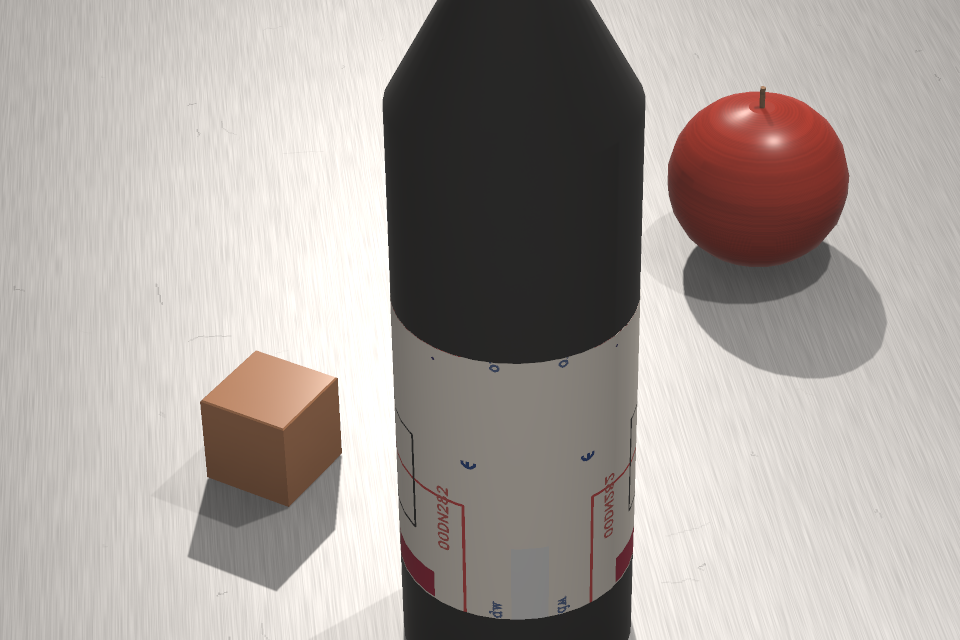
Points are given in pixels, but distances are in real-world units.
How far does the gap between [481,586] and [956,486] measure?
23.6cm

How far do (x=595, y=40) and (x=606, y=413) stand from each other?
0.455 ft

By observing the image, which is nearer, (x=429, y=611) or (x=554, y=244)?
(x=554, y=244)

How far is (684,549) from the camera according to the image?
3.322 feet

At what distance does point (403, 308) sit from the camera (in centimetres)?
86.9

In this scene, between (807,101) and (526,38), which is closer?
(526,38)

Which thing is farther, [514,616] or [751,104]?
[751,104]

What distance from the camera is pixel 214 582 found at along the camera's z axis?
1.000 metres

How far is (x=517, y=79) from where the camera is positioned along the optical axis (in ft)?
2.645

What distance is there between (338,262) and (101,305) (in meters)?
0.112

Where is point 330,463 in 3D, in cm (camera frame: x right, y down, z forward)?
(-6.3, 6.0, 105.9)

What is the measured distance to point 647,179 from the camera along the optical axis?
1.241 meters

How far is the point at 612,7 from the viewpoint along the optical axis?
1.387 m

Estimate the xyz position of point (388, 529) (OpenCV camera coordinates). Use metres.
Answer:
(-0.037, 0.085, 1.025)

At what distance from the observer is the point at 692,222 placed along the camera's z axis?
1151 millimetres

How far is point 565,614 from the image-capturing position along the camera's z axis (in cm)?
92.4

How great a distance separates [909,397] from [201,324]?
1.041 ft
